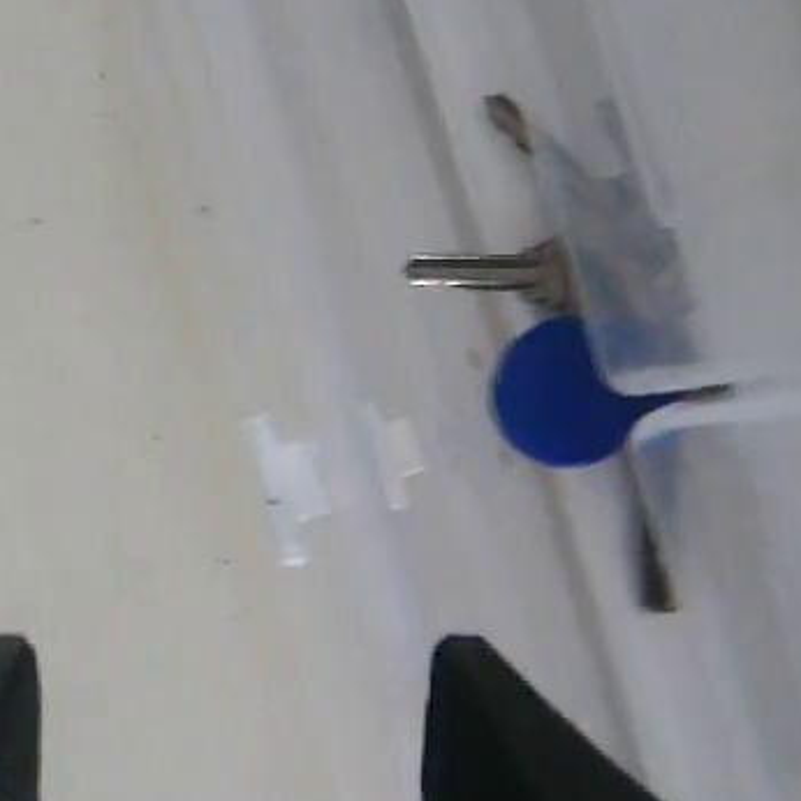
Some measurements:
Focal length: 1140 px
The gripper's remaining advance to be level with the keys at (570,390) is 129 mm.
